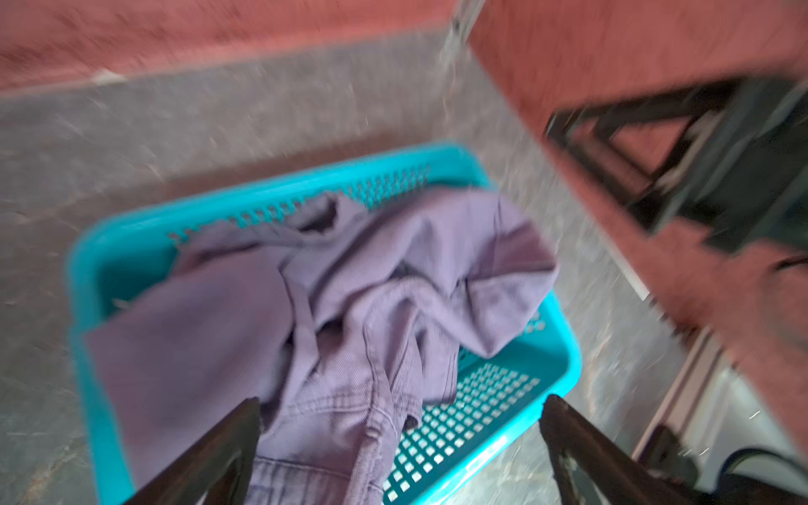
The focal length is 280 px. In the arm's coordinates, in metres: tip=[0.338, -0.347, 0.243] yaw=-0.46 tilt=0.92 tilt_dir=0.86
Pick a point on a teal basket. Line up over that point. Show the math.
Teal basket: pixel (122, 256)
Going straight down, the gripper lands at: (346, 395)
Gap right in the picture ≈ -0.166 m
Gap up in the picture ≈ 0.085 m
Picture right, in the arm's axes = (cos(yaw), sin(yaw)) = (cos(-0.46), sin(-0.46)) = (0.896, -0.444)
Picture up, in the arm's axes = (-sin(yaw), cos(yaw)) = (0.444, 0.896)
Move = gap right × picture right + gap up × picture up = -0.166 × (0.896, -0.444) + 0.085 × (0.444, 0.896) = (-0.111, 0.150) m
Goal = tip + move = (0.338, -0.347) + (-0.111, 0.150) = (0.227, -0.197) m
Distance to move = √((-0.111)² + 0.150²) = 0.187 m
Lined up before the move (within 0.02 m)? 0.187 ≥ 0.02, so no
